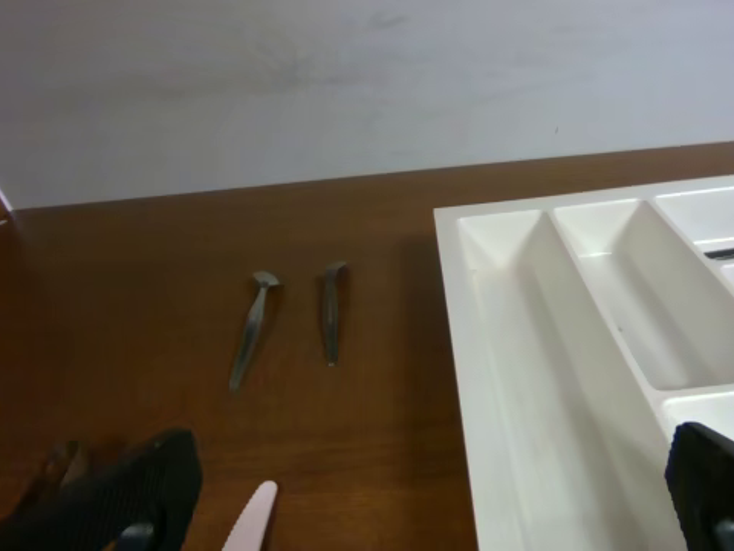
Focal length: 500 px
Operator: The white tray at (x=569, y=360), left or right of the fingertips, and how much? Round it.
Robot: 0.09 m to the right.
Operator: The shiny utensil handle at (x=254, y=322), left or right of the fingertips, and how much? Round it.
Robot: 0.14 m to the left.
Operator: fingertips to the white tray at (x=569, y=360), forward component along the tool axis only? Round it.
Robot: 0.21 m.
